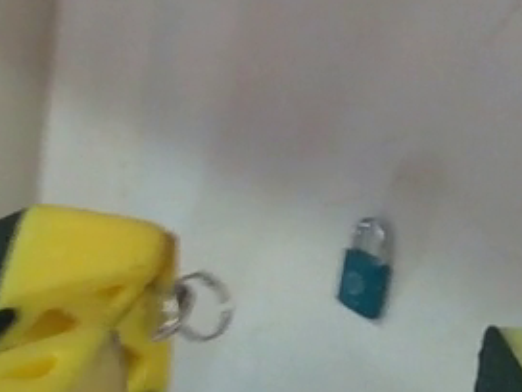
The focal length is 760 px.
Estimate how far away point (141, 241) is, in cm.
18.2
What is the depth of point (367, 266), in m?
0.331
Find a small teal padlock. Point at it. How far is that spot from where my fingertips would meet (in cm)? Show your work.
Where the fingertips would meet: pixel (304, 366), depth: about 9.4 cm
Small teal padlock: pixel (367, 258), depth: about 33.6 cm
Forward = object depth - fingertip depth = 33.6 - 9.4 = 24.2 cm
Right of the fingertips: about 3.2 cm
Down from the fingertips: about 3.8 cm
Total distance = sqrt(forward^2 + right^2 + down^2) = sqrt(24.2^2 + 3.2^2 + 3.8^2) = 24.7 cm
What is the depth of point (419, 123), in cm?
32.4
